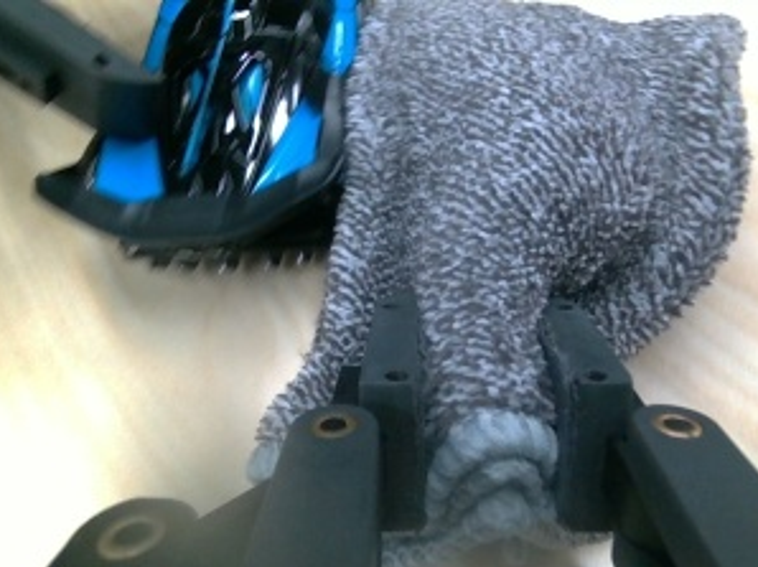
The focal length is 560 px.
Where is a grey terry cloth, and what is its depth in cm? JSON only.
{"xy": [548, 153], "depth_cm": 8.9}
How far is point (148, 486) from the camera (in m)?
0.117
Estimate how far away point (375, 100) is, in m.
0.110
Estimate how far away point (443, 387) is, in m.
0.073
